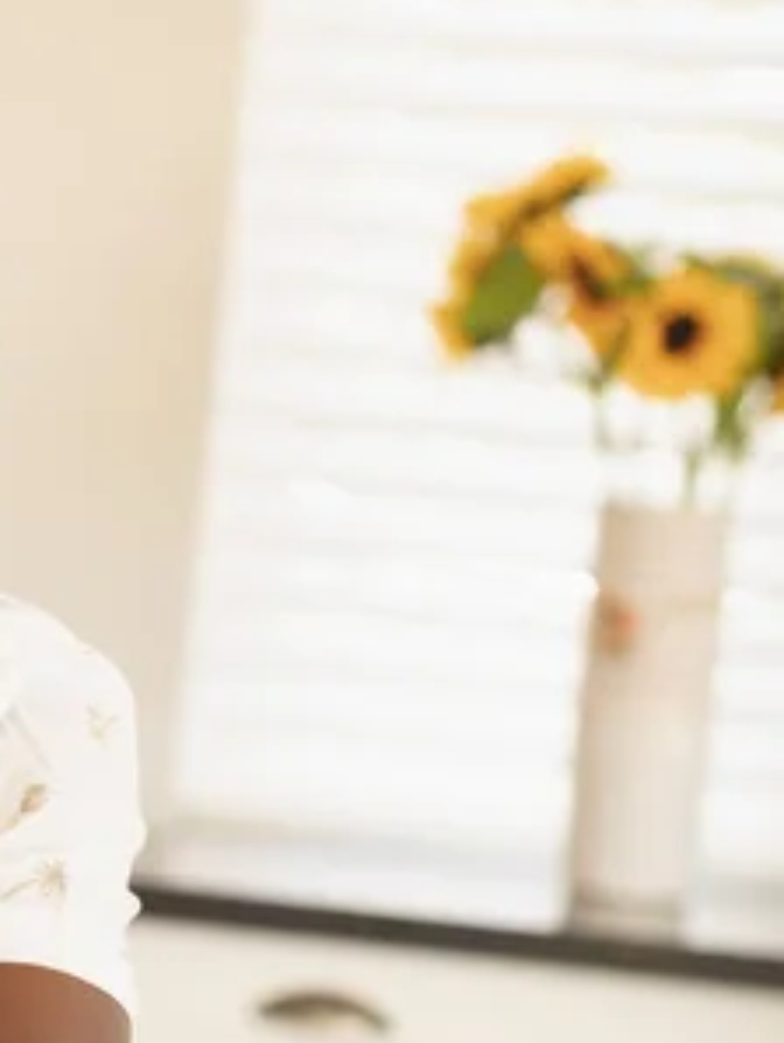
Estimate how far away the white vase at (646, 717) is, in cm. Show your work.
Opposite edges: (665, 506), (622, 936)
Real size ≈ 34.1 cm
Size in pixels = √((665 - 622)² + (936 - 506)²) = 432 px
Focal length ≈ 2900 px
Distance from the camera = focal length · real size / size in pixels = 2900 · 34.1 / 432 = 228.9 cm
